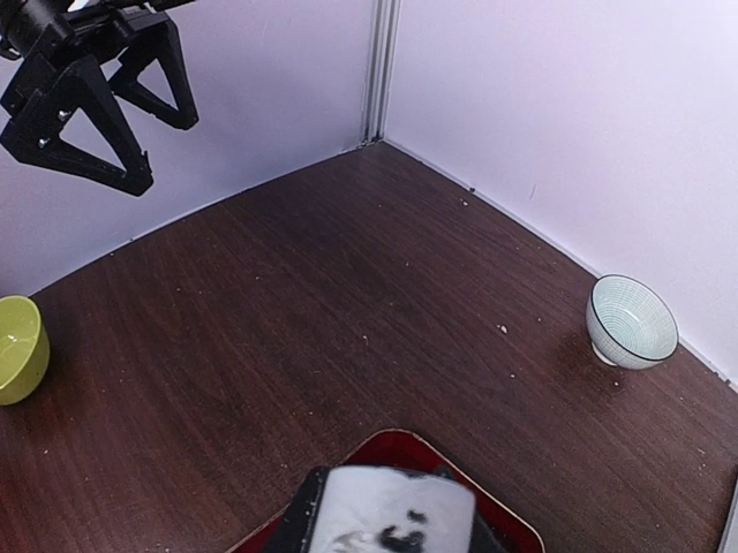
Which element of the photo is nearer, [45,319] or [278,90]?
[45,319]

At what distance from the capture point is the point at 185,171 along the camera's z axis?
479 mm

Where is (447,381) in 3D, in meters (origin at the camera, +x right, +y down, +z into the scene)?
(0.065, 0.095, 0.334)

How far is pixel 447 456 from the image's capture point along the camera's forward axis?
28.5cm

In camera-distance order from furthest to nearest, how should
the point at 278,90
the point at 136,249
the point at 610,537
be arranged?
the point at 278,90, the point at 136,249, the point at 610,537

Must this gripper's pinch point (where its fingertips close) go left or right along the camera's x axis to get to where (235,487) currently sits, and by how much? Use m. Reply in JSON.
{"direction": "left", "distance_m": 0.105}

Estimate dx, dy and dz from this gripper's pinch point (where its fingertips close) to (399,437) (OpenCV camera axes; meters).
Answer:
(0.017, 0.069, 0.186)

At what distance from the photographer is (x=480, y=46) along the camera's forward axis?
1.522 feet

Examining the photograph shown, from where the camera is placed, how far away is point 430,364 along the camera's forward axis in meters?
0.346

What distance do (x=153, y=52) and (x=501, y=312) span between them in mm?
391

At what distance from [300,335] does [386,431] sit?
0.125 meters

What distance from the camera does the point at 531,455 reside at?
288mm

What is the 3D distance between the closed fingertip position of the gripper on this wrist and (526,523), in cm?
21.3

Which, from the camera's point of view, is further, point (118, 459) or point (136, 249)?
point (136, 249)

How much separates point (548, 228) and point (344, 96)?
15.00 inches

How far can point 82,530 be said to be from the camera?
7.68 inches

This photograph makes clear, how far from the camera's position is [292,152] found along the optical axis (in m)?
0.595

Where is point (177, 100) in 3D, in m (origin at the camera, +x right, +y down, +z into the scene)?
(-0.137, -0.121, 0.230)

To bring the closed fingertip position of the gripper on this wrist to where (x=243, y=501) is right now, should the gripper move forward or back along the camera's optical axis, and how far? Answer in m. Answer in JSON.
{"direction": "forward", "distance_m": 0.150}

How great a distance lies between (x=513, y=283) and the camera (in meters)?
0.430

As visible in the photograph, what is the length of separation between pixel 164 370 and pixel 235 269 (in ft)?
0.452

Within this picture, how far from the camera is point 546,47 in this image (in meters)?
0.398

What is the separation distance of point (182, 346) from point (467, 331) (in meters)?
0.273

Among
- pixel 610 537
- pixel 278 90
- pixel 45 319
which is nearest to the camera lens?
pixel 610 537

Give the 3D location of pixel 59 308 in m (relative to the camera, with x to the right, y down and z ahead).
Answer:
(-0.347, 0.037, 0.333)

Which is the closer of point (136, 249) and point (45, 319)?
point (45, 319)

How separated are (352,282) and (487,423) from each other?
194mm
